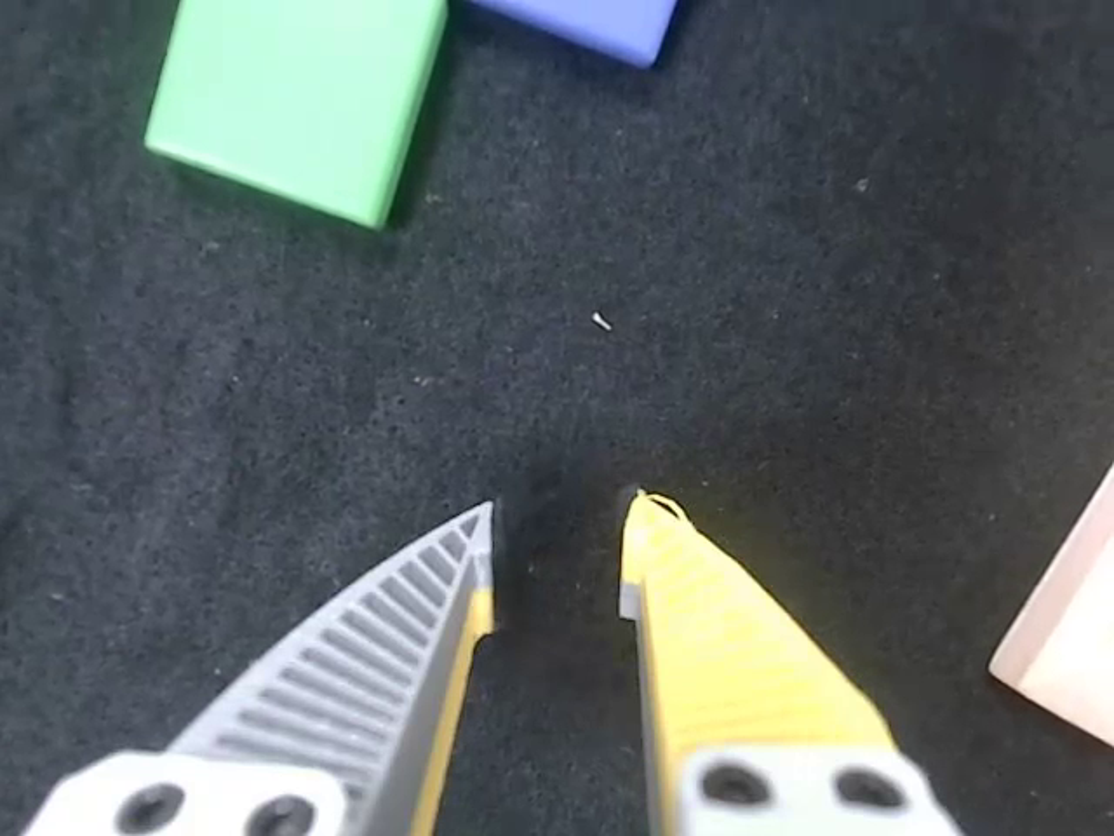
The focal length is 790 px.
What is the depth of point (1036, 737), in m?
0.146
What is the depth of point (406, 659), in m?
0.095
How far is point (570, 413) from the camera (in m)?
0.134
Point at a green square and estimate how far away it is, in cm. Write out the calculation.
Position in the image: (288, 96)
Endpoints: (170, 43), (415, 116)
Size in the image = √((415 - 170)² + (116 - 43)²) = 256 px
Physical size ≈ 3.7 cm
Depth = focal length · physical size / size in the image = 790 · 3.7 / 256 = 11.4 cm
